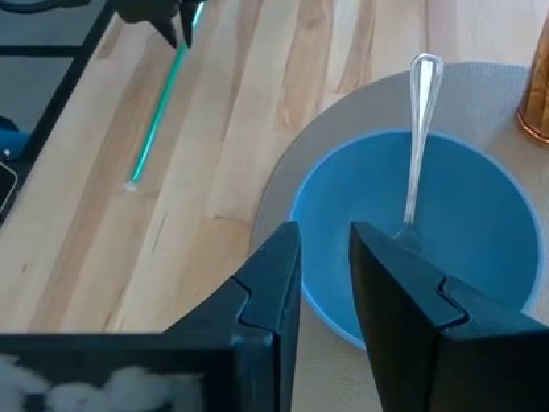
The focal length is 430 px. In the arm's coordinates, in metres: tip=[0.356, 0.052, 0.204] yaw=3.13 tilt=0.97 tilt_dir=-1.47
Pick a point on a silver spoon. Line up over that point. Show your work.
Silver spoon: pixel (428, 64)
Going straight down, the gripper lands at: (363, 380)
Gap right in the picture ~ 0.064 m
Gap up in the picture ~ 0.178 m
Picture right, in the arm's axes = (cos(yaw), sin(yaw)) = (cos(3.13), sin(3.13)) = (-1.000, 0.012)
Picture up, in the arm's axes = (-sin(yaw), cos(yaw)) = (-0.012, -1.000)
Move = gap right * picture right + gap up * picture up = 0.064 * (-1.000, 0.012) + 0.178 * (-0.012, -1.000) = (-0.066, -0.177) m
New position = tip + move = (0.356, 0.052) + (-0.066, -0.177) = (0.290, -0.125) m
Length of the move = sqrt((-0.066)**2 + (-0.177)**2) = 0.189 m
Lined up before the move (within 0.02 m)? 0.189 >= 0.02, so no
